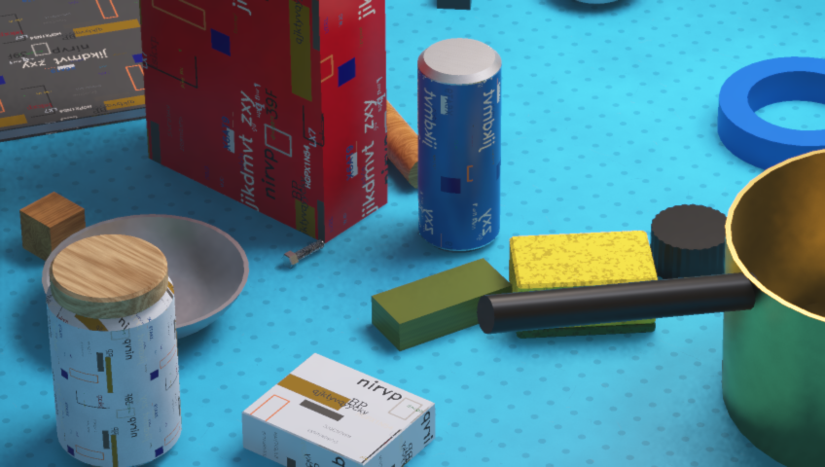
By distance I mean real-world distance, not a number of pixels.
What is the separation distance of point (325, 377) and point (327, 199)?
183 millimetres

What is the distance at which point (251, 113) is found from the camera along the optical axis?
7.080 ft

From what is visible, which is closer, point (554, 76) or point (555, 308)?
point (555, 308)

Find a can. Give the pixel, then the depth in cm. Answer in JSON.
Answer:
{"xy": [459, 144], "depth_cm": 210.8}

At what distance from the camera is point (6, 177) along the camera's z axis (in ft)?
7.335

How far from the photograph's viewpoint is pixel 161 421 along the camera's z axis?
6.440 ft

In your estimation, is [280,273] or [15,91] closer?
[280,273]

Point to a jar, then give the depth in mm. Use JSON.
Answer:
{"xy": [114, 351], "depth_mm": 1920}

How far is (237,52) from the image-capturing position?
7.020 feet

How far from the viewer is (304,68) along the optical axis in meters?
2.103

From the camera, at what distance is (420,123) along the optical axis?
2118 mm

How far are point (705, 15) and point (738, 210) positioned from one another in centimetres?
42.9

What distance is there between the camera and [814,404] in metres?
1.933

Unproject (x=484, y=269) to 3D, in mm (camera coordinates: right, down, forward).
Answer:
(45, 23, 2106)

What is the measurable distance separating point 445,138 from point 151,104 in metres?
0.228

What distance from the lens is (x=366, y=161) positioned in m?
2.169

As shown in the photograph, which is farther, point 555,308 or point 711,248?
point 711,248

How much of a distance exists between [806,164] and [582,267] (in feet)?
0.499

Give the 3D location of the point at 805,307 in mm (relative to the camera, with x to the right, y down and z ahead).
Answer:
(246, 47, 2099)
